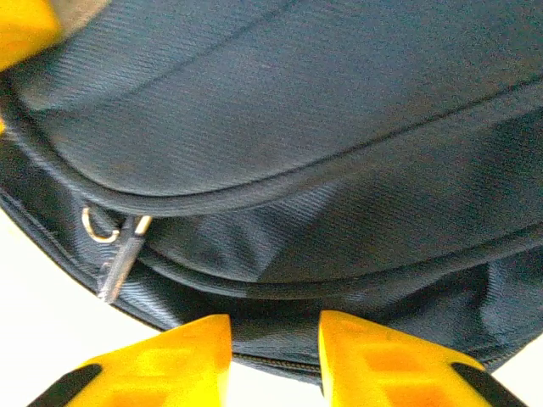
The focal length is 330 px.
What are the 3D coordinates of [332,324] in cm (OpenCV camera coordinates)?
(1.5, 3.0, 8.2)

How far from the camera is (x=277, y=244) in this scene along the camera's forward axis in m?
0.086

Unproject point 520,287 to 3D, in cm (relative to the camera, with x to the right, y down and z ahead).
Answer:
(6.3, 2.1, 8.3)

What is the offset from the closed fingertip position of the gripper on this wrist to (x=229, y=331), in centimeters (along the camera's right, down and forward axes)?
(-1.3, 0.0, -0.3)

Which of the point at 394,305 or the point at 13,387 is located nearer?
the point at 394,305

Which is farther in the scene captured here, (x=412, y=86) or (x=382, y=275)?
(x=382, y=275)

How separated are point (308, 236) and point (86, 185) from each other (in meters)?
0.057

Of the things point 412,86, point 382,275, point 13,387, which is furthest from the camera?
point 13,387

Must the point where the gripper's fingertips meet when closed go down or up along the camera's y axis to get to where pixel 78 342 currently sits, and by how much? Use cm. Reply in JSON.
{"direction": "down", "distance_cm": 4.0}

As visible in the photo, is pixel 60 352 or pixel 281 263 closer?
pixel 281 263

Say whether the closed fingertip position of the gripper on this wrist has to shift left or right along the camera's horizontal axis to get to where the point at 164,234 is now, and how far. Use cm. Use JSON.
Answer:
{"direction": "left", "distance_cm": 3.1}

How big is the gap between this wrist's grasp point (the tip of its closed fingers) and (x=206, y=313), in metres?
0.022

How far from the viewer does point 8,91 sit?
0.075 meters

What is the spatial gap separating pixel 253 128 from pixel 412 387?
0.057 m

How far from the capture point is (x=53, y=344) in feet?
0.586

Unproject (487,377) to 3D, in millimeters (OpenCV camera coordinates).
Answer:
(38, 31, 59)

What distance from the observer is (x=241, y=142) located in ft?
0.229

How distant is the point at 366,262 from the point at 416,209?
0.057 ft

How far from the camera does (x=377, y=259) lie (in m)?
0.082

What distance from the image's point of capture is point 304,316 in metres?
0.093

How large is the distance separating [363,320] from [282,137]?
1.98 inches

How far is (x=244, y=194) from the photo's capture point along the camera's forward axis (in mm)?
74

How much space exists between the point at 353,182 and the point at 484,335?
0.055 m

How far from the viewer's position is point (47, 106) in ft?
0.249

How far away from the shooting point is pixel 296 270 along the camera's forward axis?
0.286 feet

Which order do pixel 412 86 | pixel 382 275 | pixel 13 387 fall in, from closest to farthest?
1. pixel 412 86
2. pixel 382 275
3. pixel 13 387

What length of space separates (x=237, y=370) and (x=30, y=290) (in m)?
0.120
